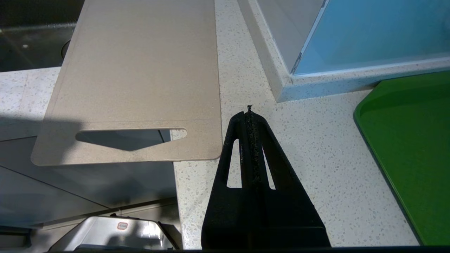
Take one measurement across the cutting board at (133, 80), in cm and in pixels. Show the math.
True size ~ 26.0 cm
Endpoints: (55, 83), (218, 77)
Size in pixels = sqrt((218 - 55)**2 + (83 - 77)**2) = 163 px
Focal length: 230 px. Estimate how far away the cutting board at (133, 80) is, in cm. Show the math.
Distance from the camera = focal length * true size / size in pixels = 230 * 26.0 / 163 = 36.7 cm
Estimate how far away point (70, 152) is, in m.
0.304
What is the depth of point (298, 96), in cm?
36.2
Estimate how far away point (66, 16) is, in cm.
68.7
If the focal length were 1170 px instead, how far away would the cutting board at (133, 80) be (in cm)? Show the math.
Distance from the camera = focal length * true size / size in pixels = 1170 * 26.0 / 163 = 186.6 cm
